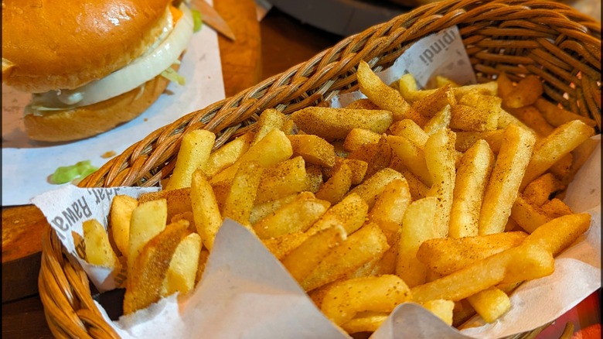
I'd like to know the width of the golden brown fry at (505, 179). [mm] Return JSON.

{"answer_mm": 11}

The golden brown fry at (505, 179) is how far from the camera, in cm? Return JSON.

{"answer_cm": 27.8}

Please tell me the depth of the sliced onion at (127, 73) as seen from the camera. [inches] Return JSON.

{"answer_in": 14.9}

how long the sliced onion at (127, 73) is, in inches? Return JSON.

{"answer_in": 3.6}

